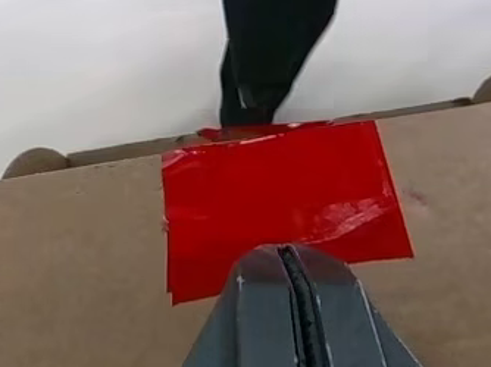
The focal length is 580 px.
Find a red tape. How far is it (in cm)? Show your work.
Pixel: (313, 185)
Endpoints: (168, 228), (391, 183)
Apparent size = sqrt((391 - 168)^2 + (228 - 183)^2) = 227 px
Real size: about 4.7 cm
Depth = focal length * real size / apparent size = 580 * 4.7 / 227 = 12.0 cm
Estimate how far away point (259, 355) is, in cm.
6.5
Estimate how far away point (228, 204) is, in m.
0.121
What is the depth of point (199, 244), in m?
0.116
